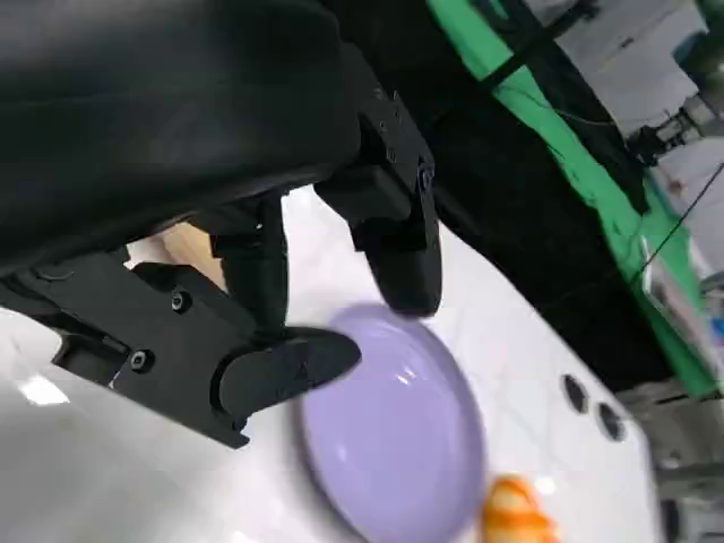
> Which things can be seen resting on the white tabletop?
A purple plate, an orange-and-white object and a tan object
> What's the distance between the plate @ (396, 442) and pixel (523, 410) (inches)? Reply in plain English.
It comes to 8.9 inches.
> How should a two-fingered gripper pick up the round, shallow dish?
Pinch it by the rim and keep it level
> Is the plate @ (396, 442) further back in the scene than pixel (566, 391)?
No
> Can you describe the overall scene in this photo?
A black robotic gripper hovers over a glossy white tabletop holding a few items. Beyond the table's edge are dark and bright green areas with some blurry equipment. The view is tilted, so the table edge runs diagonally.
